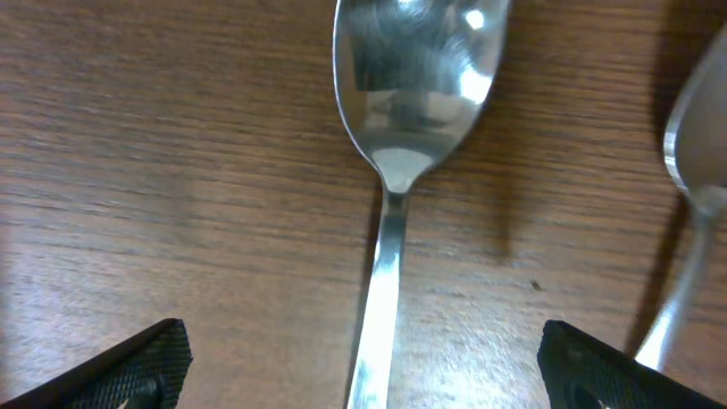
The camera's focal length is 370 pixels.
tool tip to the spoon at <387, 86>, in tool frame right: 0.7 cm, up: 5.9 cm, forward: 2.3 cm
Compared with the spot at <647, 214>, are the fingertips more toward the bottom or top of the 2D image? bottom
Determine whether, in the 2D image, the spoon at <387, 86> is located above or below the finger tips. above
